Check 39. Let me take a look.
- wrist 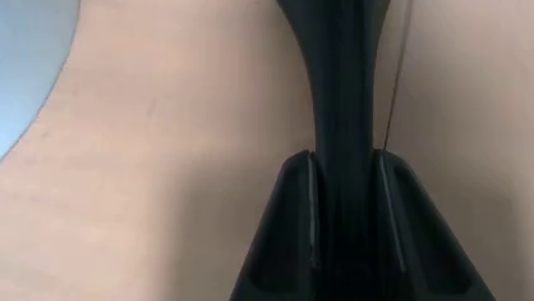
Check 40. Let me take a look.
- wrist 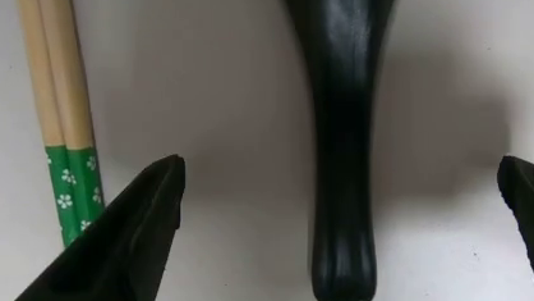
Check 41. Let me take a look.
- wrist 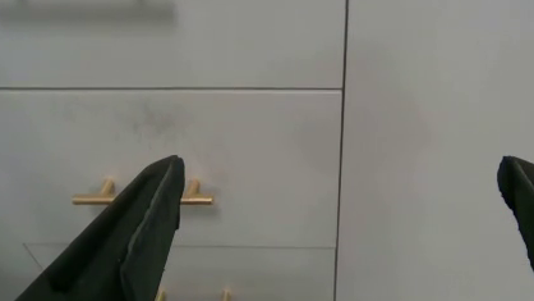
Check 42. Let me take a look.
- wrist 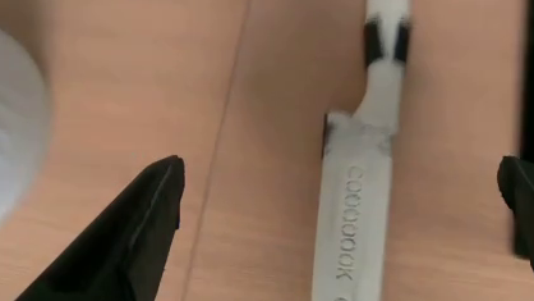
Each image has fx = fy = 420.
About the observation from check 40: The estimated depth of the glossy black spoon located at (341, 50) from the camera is 4.9 in.
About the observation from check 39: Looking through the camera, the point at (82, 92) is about 6.6 in away.
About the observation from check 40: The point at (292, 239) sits 6.0 in from the camera.
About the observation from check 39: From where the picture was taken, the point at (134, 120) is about 6.4 in away.
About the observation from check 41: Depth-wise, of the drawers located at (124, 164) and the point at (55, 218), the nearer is the drawers located at (124, 164).
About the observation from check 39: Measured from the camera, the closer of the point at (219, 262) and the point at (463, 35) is the point at (219, 262).
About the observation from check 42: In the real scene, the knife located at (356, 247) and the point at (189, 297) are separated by 4.3 in, point to point.
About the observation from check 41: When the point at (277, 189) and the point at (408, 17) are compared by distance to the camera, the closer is the point at (408, 17).
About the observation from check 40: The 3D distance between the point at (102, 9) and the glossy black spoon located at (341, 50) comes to 3.0 in.
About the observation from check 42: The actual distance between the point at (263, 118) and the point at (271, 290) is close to 4.6 in.
